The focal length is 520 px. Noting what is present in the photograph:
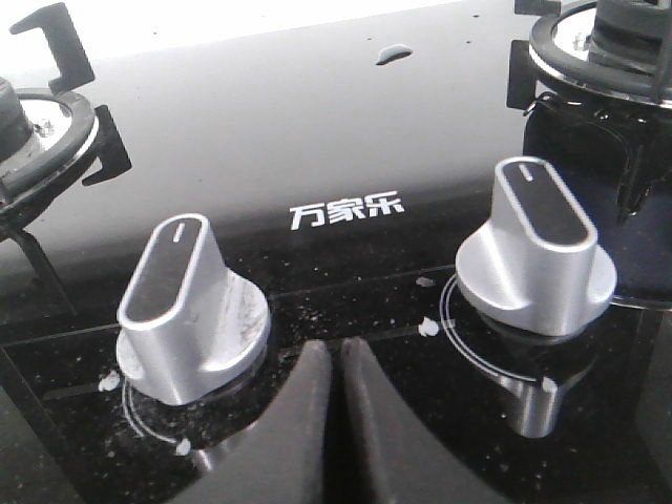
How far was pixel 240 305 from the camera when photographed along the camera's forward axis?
0.15m

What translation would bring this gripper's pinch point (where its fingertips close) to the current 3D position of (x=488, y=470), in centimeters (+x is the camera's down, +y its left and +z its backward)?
(2.4, -3.7, -0.8)

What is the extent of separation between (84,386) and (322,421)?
0.11m

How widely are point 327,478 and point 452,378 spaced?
0.06 m

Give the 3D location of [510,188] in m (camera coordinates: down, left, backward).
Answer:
(-0.012, -0.049, -0.145)

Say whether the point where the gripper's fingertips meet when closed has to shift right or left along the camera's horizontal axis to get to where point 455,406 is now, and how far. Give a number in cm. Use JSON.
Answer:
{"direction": "right", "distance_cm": 3.2}

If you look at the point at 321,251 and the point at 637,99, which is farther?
the point at 637,99

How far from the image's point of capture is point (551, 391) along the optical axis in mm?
139

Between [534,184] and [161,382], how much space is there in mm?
113

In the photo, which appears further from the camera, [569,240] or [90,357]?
[90,357]

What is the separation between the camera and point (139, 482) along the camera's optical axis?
0.13 m

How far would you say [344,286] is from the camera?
0.592ft

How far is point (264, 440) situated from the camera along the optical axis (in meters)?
0.07

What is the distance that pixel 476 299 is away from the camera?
147 millimetres

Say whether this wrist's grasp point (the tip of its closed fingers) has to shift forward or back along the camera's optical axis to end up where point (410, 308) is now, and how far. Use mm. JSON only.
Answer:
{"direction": "forward", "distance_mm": 52}

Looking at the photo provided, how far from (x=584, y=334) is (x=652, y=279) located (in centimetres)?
3.4

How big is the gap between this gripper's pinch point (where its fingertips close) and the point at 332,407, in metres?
0.02

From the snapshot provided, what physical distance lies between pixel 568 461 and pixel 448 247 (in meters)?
0.08

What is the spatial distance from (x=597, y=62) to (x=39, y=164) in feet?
0.96

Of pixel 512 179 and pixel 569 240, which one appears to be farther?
pixel 512 179

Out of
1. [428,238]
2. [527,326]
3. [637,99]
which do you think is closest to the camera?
[527,326]

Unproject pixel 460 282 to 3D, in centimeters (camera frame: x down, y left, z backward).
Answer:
(1.5, -3.7, -15.3)

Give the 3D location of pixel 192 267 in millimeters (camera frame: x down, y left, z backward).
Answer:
(9, 38, -135)

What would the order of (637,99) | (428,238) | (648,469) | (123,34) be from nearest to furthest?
(648,469) → (428,238) → (637,99) → (123,34)

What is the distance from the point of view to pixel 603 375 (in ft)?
0.46

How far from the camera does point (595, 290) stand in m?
0.14

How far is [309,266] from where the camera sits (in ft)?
0.63
